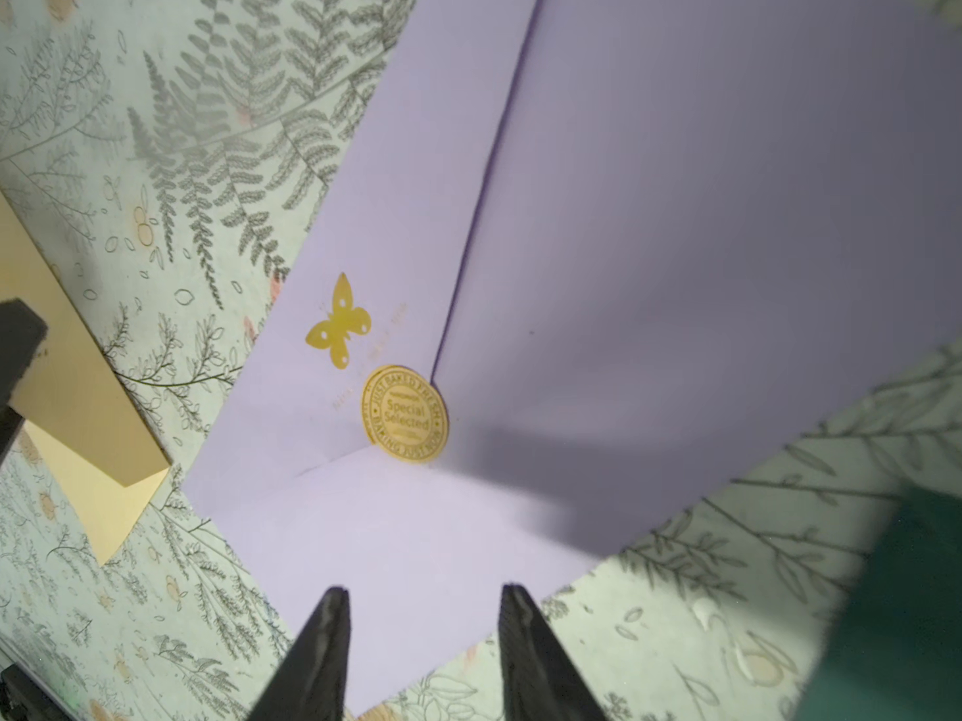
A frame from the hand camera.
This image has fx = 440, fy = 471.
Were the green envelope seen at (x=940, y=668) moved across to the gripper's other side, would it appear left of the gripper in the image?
Yes
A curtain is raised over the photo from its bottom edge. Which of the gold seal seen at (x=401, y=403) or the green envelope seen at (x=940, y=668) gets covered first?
The green envelope
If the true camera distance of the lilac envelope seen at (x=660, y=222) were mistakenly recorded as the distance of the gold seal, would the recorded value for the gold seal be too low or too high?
Too low
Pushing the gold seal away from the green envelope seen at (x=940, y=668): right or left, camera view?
Left
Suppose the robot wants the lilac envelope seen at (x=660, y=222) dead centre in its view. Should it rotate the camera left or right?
Right
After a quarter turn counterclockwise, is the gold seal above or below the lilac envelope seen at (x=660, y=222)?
Below
